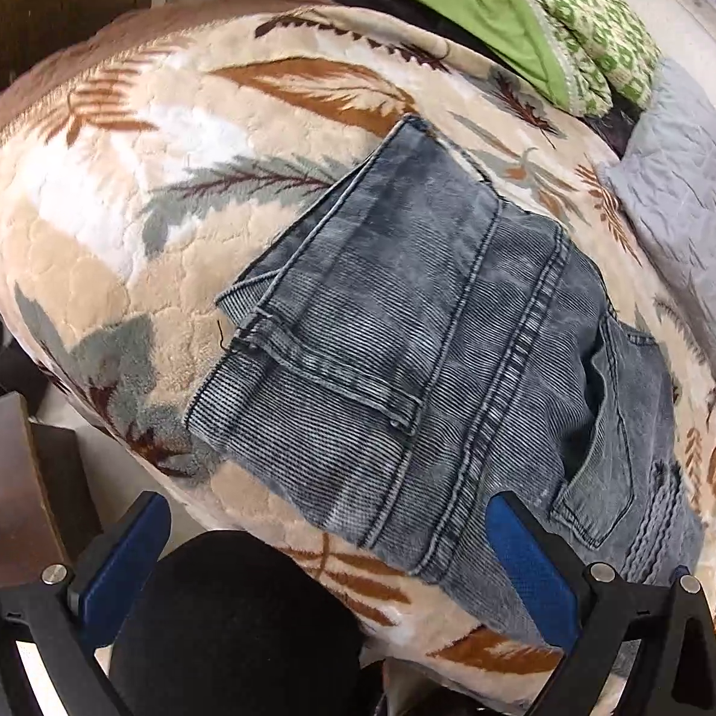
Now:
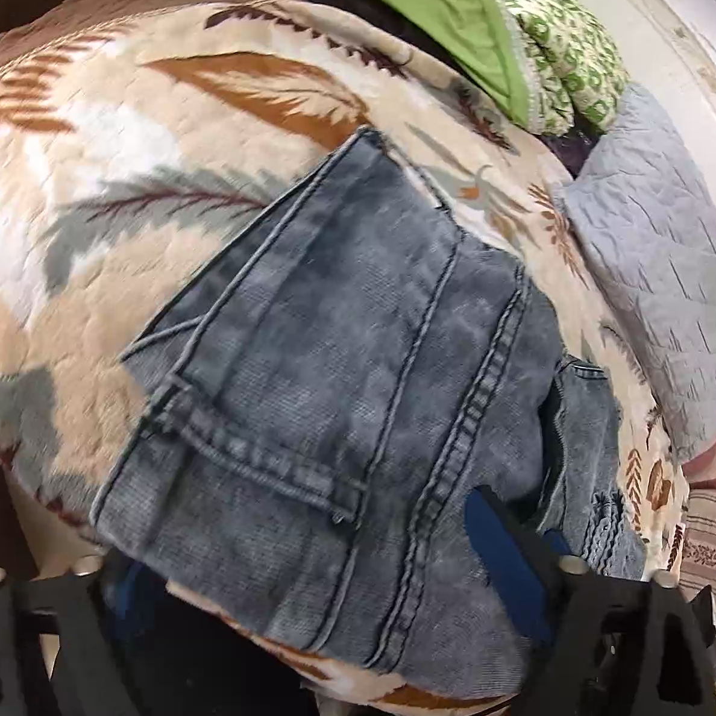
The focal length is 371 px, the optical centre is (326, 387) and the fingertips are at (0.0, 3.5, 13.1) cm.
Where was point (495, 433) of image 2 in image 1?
[542, 367]
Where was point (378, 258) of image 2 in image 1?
[428, 219]
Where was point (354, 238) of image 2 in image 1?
[407, 204]
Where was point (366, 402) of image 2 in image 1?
[422, 331]
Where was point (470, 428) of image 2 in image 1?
[518, 362]
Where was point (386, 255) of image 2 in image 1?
[435, 217]
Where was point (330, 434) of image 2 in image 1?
[390, 354]
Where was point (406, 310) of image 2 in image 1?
[455, 261]
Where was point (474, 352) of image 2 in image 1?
[518, 300]
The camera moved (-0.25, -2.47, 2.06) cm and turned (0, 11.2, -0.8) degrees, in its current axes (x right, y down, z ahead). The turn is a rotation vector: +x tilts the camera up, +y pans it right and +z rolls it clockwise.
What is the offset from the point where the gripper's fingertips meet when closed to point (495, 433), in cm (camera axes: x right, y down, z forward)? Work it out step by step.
Match in image 1: (542, 367)
Lens distortion: too large to triangulate
Depth ≈ 13.7 cm
Right of the camera ≈ 6.8 cm
Down from the camera ≈ 1.8 cm
Offset = (right, down, depth) - fingertips = (6.8, 1.8, 13.7) - (0.0, 3.5, 13.1) = (6.8, -1.7, 0.6) cm
Is that point where the fingertips would close? no
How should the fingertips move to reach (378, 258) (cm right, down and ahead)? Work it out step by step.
Match in image 1: (428, 219)
Lens distortion: too large to triangulate
Depth ≈ 13.3 cm
Right of the camera ≈ 2.0 cm
Down from the camera ≈ -4.9 cm
Offset = (right, down, depth) - fingertips = (2.0, -4.9, 13.3) - (0.0, 3.5, 13.1) = (2.0, -8.4, 0.2) cm
Is that point where the fingertips would close? no
